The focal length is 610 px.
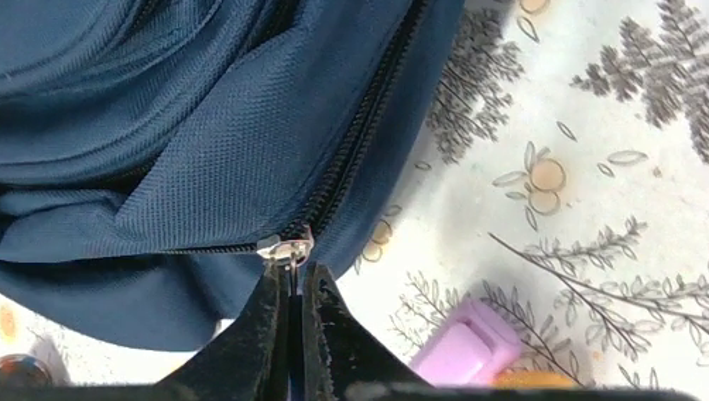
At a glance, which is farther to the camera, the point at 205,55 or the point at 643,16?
the point at 643,16

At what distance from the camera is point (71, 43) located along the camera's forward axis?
152mm

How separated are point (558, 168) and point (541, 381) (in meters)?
0.06

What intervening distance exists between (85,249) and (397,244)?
0.10m

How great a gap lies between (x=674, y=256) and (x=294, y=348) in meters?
0.12

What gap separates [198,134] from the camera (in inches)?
5.46

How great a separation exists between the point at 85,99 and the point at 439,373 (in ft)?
0.43

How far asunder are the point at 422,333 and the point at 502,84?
0.09 meters

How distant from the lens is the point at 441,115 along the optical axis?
205 millimetres

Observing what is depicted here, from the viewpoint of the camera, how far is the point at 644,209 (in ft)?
0.57

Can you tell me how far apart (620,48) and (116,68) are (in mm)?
137

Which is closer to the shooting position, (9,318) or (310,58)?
(310,58)

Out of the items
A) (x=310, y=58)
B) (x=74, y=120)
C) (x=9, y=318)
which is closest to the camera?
(x=310, y=58)

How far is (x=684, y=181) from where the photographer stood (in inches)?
6.61

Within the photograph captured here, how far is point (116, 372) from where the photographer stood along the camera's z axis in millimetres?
310

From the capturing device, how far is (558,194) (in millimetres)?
185

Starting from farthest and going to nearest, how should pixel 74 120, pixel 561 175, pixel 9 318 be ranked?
pixel 9 318 → pixel 561 175 → pixel 74 120

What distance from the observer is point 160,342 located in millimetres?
204

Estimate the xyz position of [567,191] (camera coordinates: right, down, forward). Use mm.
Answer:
(61, -3, 184)

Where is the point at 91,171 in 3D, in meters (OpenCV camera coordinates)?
(-0.072, -0.008, 0.160)

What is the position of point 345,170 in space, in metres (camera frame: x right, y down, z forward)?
(-0.003, -0.008, 0.154)

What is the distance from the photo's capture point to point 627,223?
17.6 centimetres
